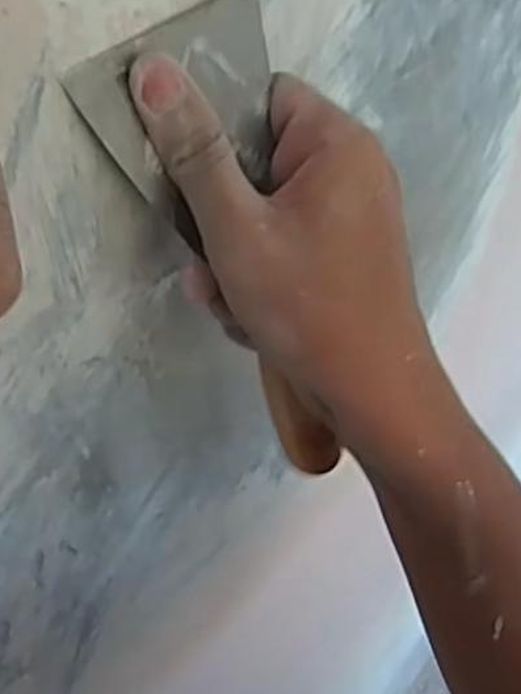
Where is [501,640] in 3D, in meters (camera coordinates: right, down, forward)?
(0.093, 0.114, 0.286)

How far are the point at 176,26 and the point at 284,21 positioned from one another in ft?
0.182

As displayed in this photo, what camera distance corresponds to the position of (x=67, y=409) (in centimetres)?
30.2

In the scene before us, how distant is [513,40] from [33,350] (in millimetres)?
331

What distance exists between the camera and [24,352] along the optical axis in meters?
0.272

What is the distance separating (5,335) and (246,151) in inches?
3.89

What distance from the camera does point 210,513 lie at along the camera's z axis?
44.1cm

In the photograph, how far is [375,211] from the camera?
250 millimetres

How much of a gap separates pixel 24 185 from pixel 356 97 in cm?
16.8

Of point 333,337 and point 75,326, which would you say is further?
point 75,326

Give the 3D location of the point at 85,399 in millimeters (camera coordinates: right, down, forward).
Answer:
(-65, 21, 306)

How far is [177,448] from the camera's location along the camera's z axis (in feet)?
1.238

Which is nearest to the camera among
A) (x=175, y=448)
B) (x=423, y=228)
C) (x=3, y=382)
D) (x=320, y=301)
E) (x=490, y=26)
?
(x=320, y=301)

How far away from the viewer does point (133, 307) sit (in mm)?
305

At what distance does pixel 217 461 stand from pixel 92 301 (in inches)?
6.01

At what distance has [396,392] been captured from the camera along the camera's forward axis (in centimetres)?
24.4

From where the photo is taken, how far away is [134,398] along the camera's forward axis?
0.330m

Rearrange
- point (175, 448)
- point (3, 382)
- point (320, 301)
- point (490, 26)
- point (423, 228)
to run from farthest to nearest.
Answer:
point (423, 228) > point (490, 26) > point (175, 448) > point (3, 382) > point (320, 301)

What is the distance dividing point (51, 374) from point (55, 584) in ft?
0.374

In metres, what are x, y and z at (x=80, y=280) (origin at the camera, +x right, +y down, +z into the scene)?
(-0.059, -0.021, 0.277)

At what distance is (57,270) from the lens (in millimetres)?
268

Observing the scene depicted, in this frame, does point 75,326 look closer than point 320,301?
No

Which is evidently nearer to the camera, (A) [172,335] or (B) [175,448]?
(A) [172,335]
